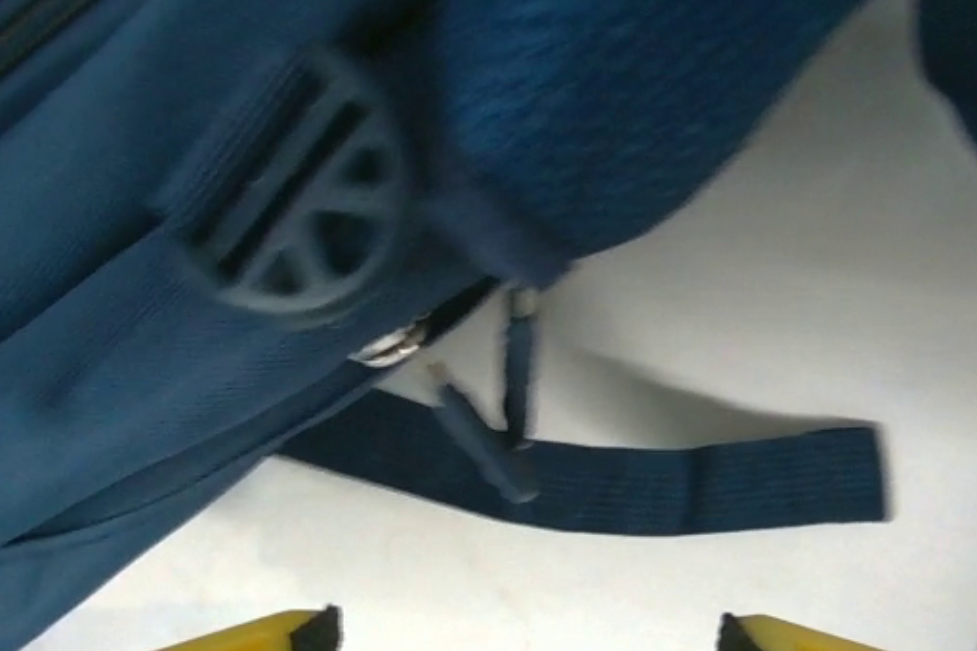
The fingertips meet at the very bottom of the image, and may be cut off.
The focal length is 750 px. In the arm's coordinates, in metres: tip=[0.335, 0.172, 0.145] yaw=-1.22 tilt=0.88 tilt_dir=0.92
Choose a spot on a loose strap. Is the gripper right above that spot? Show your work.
Loose strap: at (676, 480)
Where the gripper would land: (791, 605)
Gap right in the picture ~ -0.029 m
Gap up in the picture ~ 0.035 m
Picture right, in the arm's axes = (cos(yaw), sin(yaw)) = (cos(-1.22), sin(-1.22)) = (0.344, -0.939)
Picture up, in the arm's axes = (-sin(yaw), cos(yaw)) = (0.939, 0.344)
Move = gap right * picture right + gap up * picture up = -0.029 * (0.344, -0.939) + 0.035 * (0.939, 0.344) = (0.023, 0.039) m
Goal = tip + move = (0.335, 0.172) + (0.023, 0.039) = (0.358, 0.211) m
Length of the move = sqrt(0.023**2 + 0.039**2) = 0.045 m
Lined up (within 0.02 m)? 0.045 >= 0.02, so no
